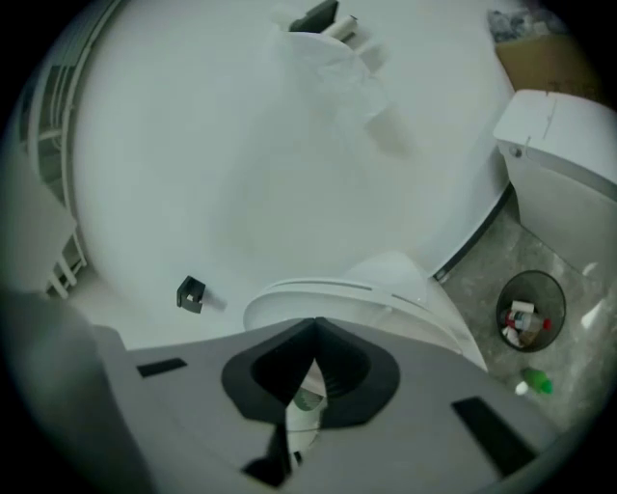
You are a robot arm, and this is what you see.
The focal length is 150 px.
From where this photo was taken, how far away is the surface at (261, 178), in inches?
15.8 inches

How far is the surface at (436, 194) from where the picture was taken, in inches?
17.0 inches

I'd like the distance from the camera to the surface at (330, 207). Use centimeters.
46.1 centimeters

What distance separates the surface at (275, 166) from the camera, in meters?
0.388 meters

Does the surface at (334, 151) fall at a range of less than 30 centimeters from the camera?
no

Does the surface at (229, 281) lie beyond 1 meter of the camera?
no

